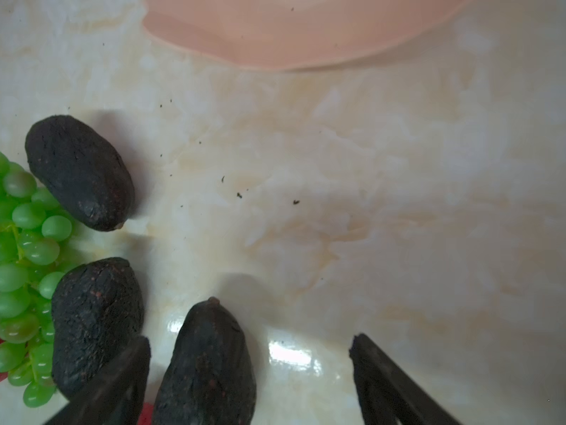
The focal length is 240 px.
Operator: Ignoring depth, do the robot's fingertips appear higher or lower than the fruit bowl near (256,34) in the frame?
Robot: lower
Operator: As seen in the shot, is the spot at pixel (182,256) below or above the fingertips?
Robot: above
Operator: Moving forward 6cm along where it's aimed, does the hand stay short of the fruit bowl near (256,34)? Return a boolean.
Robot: true
